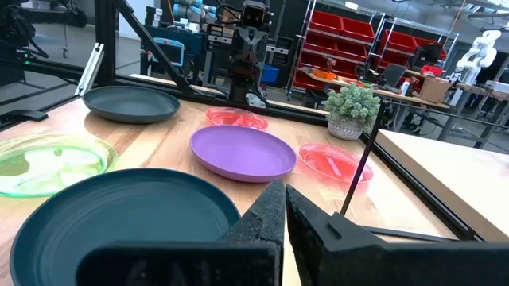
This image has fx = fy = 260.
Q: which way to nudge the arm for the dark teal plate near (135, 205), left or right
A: left
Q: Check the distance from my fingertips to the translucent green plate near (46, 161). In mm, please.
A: roughly 386 mm
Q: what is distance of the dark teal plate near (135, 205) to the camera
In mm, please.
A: roughly 296 mm
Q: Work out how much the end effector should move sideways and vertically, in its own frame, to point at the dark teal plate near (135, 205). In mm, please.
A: left by 150 mm; down by 114 mm
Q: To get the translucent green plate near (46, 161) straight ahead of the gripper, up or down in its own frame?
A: down
